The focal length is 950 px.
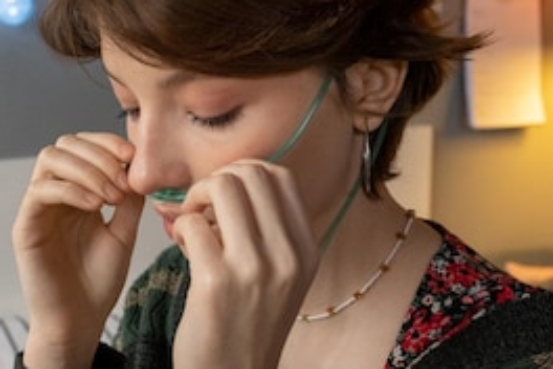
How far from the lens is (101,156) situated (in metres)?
0.76

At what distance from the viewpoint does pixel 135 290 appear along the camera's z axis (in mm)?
1010

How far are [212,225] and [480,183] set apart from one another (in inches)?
62.9

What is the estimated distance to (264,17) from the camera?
0.68m

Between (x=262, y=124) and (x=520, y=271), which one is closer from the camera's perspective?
(x=262, y=124)

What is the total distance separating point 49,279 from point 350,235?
27 cm

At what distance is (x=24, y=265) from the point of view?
0.78 metres

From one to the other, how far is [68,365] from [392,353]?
0.89 feet

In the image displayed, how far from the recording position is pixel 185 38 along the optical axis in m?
0.67

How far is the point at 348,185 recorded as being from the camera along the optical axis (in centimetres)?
83

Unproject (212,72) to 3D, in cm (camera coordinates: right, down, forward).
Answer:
(-5, -8, 69)

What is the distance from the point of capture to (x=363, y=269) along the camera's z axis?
851 mm

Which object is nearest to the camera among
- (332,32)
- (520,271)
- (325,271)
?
(332,32)

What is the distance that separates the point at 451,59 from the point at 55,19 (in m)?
0.35

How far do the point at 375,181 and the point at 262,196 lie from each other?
0.85 feet

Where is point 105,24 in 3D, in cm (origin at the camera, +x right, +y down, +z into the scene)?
(-13, -12, 70)

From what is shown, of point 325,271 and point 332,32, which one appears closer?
point 332,32

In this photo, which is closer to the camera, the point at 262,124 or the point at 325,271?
the point at 262,124

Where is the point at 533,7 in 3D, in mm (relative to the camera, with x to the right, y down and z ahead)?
(571, -394, 2159)

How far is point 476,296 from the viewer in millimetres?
774

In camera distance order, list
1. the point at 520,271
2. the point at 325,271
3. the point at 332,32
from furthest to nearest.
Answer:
the point at 520,271 → the point at 325,271 → the point at 332,32

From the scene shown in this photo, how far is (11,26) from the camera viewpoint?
1591 millimetres

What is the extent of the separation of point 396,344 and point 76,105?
40.8 inches
